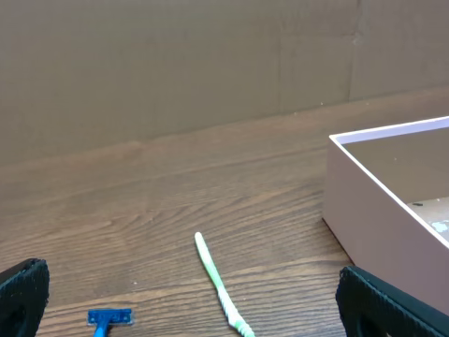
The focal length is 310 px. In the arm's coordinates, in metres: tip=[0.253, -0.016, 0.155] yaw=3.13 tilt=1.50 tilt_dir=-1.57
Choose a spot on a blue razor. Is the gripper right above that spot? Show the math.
Blue razor: pixel (111, 319)
Where the gripper would land: below the image
Offset right in the image ≈ -0.092 m
Offset up in the image ≈ 0.096 m
Image right, in the arm's axes = (cos(yaw), sin(yaw)) = (cos(3.13), sin(3.13)) = (-1.000, 0.012)
Image up, in the arm's axes = (-sin(yaw), cos(yaw)) = (-0.012, -1.000)
Move = offset right * image right + offset up * image up = -0.092 * (-1.000, 0.012) + 0.096 * (-0.012, -1.000) = (0.091, -0.097) m
New position = tip + move = (0.253, -0.016) + (0.091, -0.097) = (0.344, -0.113) m
Distance to move = sqrt(0.091^2 + (-0.097)^2) = 0.133 m
Lined up (within 0.02 m)? 0.133 >= 0.02, so no
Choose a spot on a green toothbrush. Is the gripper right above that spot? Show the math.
Green toothbrush: pixel (219, 285)
Where the gripper would land: below the image
Offset right in the image ≈ 0.004 m
Offset up in the image ≈ 0.125 m
Image right, in the arm's axes = (cos(yaw), sin(yaw)) = (cos(3.13), sin(3.13)) = (-1.000, 0.012)
Image up, in the arm's axes = (-sin(yaw), cos(yaw)) = (-0.012, -1.000)
Move = offset right * image right + offset up * image up = 0.004 * (-1.000, 0.012) + 0.125 * (-0.012, -1.000) = (-0.005, -0.125) m
New position = tip + move = (0.253, -0.016) + (-0.005, -0.125) = (0.248, -0.141) m
Distance to move = sqrt((-0.005)^2 + (-0.125)^2) = 0.125 m
Lined up (within 0.02 m)? 0.125 >= 0.02, so no
